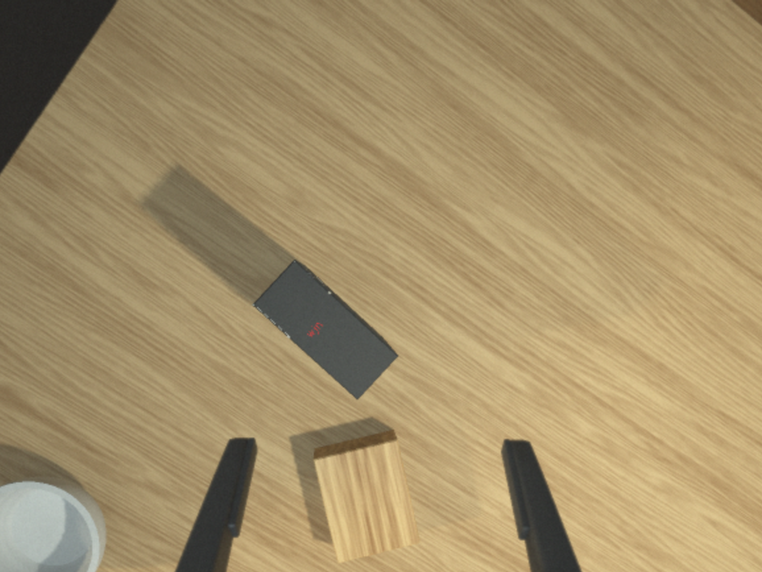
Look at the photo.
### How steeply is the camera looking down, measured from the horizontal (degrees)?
85

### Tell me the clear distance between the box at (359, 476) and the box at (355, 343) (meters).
0.05

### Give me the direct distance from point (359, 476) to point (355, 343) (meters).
0.12

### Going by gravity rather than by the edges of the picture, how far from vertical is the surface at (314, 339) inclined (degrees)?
90

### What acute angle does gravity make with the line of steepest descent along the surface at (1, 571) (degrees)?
21

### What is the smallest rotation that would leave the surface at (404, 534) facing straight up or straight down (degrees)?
0

